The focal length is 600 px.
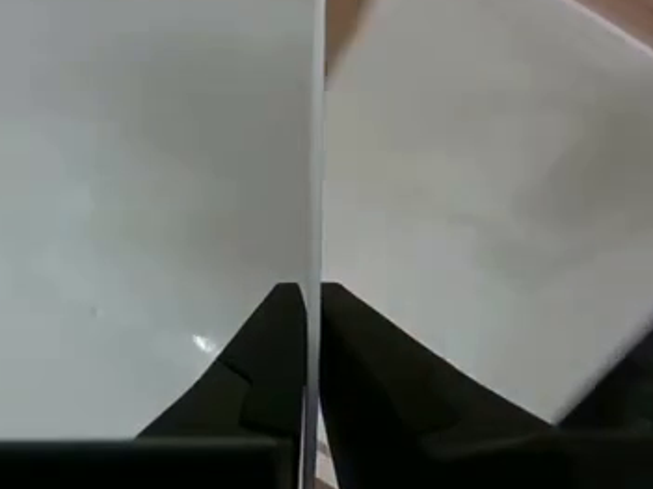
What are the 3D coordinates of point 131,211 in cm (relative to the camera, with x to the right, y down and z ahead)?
(-6.2, -1.1, 18.7)

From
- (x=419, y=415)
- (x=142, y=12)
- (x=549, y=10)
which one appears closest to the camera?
(x=419, y=415)

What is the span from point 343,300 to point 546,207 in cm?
21.1

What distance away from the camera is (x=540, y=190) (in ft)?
0.93

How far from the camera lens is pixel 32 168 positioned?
0.609 ft

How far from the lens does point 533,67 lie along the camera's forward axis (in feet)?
0.88

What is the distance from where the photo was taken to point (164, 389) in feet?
0.61

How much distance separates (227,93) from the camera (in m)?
0.18

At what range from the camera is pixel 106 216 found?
18.7cm

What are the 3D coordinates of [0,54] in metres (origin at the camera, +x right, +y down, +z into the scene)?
(-0.104, -0.060, 0.180)

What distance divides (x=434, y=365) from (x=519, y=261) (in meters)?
0.23

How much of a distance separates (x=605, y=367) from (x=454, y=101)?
13.9cm

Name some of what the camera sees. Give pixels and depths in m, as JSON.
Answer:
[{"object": "held basket", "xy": [45, 201], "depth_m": 0.186}]

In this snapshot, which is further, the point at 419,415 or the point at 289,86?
the point at 289,86

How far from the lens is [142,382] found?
0.19m

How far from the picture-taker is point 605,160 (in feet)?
0.91

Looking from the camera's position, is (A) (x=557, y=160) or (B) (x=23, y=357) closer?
(B) (x=23, y=357)

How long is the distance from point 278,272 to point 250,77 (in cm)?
6.0
